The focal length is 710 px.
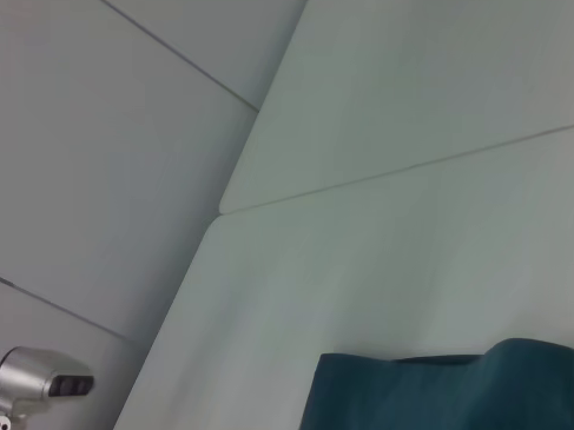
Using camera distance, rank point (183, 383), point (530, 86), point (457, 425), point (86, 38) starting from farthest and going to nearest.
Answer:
point (86, 38)
point (183, 383)
point (530, 86)
point (457, 425)

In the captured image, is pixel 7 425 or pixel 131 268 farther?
pixel 131 268

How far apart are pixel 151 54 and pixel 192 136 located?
0.428 feet

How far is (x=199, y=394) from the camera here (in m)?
0.78

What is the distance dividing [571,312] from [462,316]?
88mm

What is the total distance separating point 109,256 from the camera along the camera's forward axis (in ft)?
3.29

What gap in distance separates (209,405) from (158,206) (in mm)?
377

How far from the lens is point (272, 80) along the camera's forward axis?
1149 millimetres

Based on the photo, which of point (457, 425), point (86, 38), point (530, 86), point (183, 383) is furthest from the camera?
point (86, 38)

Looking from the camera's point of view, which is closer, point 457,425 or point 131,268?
point 457,425

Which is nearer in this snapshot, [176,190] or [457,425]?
[457,425]

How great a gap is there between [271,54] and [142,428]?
1.990 ft

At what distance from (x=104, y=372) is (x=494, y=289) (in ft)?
2.16

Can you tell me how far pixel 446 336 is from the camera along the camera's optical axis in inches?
20.19

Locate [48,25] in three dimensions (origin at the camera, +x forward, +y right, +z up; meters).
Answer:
(0.972, -0.319, 0.255)

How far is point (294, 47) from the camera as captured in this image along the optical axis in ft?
3.59

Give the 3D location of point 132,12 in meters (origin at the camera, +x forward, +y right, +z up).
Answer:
(1.033, -0.221, 0.291)

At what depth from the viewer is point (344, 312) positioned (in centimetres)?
63.0

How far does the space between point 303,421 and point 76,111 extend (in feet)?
1.95

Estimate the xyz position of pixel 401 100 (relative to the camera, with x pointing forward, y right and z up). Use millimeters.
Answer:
(743, 119, 119)

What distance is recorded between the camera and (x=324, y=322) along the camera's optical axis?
2.124ft

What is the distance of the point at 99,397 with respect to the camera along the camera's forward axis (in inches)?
39.09

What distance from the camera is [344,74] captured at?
0.90 metres
